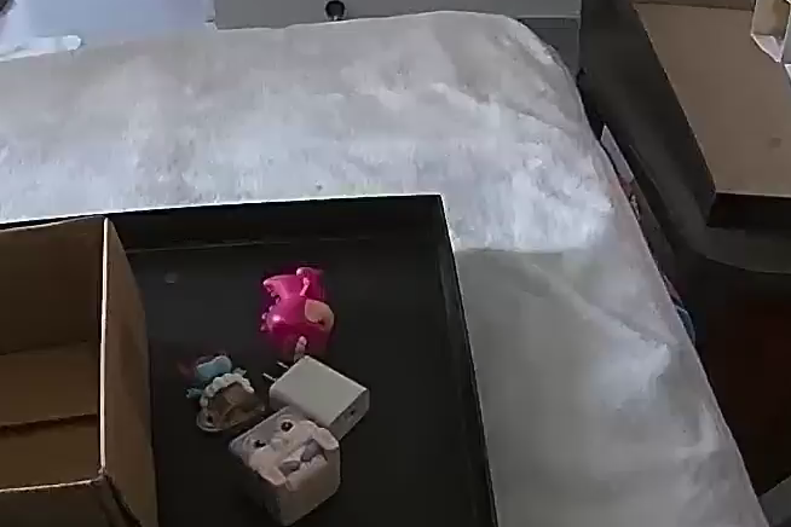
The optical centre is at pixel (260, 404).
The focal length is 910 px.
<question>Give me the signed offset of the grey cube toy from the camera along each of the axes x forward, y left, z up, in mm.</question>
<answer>(444, -11, -52)</answer>
